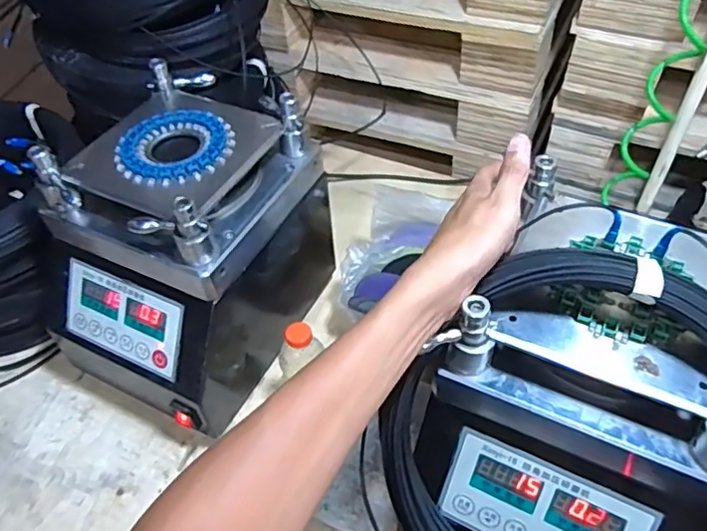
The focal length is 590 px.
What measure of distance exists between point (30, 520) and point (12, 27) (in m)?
0.93

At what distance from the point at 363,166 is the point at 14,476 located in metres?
0.67

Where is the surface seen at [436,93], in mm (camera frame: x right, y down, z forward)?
(141, -293, 1003)

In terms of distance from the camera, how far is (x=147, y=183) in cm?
56.5

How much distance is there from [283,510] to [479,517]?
215mm

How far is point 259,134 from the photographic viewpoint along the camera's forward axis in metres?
0.62

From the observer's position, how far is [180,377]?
1.956 ft

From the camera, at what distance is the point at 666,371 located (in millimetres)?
399

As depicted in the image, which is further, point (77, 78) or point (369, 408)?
point (77, 78)

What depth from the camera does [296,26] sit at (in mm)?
1071

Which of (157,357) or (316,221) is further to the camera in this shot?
(316,221)

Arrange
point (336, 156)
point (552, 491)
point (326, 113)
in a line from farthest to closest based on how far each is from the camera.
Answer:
point (326, 113)
point (336, 156)
point (552, 491)

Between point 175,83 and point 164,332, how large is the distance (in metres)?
0.29

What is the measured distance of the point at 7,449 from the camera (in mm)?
690

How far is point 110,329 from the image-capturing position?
630mm

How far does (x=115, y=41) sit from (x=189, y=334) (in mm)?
469

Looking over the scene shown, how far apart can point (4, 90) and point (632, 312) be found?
129.8cm

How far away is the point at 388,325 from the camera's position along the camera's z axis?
0.38 meters

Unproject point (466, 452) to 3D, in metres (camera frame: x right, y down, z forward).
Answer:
(0.092, 0.152, 0.479)

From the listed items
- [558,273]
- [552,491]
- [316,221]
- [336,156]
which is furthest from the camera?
[336,156]

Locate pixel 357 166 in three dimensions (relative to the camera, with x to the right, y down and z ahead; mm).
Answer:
(8, -169, 1009)

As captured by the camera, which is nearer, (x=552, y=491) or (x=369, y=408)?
(x=369, y=408)

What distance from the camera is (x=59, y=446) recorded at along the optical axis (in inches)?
26.99
